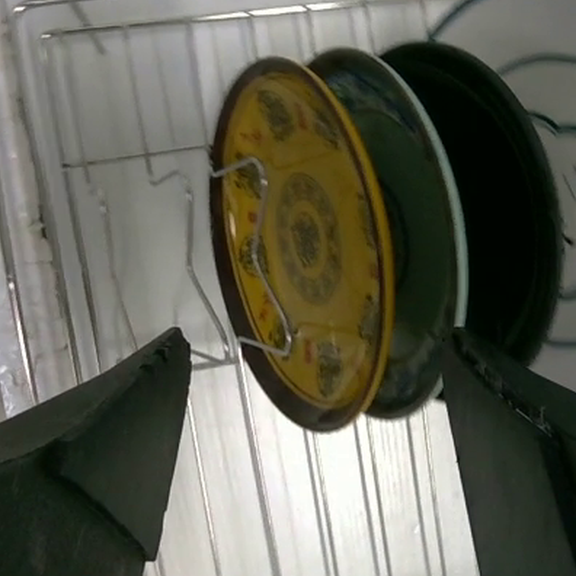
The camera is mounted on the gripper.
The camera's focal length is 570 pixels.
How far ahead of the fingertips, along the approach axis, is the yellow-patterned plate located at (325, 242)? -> 7.1 centimeters
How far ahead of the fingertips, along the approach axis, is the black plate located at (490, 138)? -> 8.3 centimeters
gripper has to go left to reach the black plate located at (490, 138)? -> No
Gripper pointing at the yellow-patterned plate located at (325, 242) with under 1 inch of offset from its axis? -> No
